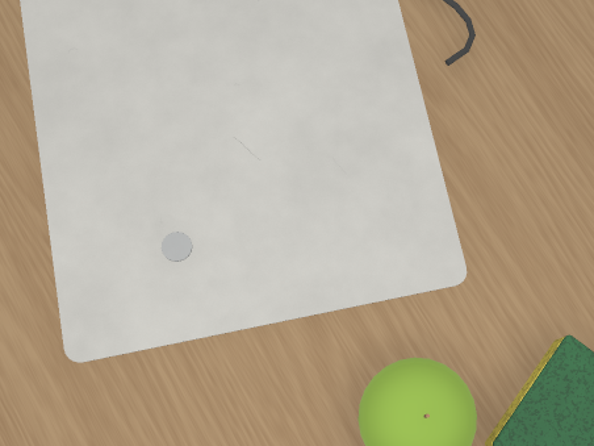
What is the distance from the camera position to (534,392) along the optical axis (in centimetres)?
50.1

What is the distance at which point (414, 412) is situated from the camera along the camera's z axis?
45.6 cm

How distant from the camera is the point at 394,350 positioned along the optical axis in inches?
21.39

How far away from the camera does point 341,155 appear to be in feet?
1.930

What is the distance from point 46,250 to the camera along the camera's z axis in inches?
22.55

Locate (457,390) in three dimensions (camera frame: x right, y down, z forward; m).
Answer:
(0.108, 0.113, 0.469)

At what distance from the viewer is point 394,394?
18.31 inches

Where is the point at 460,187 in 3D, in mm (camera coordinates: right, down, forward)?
(135, -29, 579)

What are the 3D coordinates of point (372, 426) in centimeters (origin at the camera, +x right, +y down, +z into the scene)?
(5.0, 13.6, 46.8)

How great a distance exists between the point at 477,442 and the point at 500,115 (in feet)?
0.888

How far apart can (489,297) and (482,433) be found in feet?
0.345

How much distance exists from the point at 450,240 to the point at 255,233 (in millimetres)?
156

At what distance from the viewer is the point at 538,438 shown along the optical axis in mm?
492

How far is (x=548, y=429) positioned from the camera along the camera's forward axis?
49.3 cm

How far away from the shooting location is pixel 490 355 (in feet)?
1.771
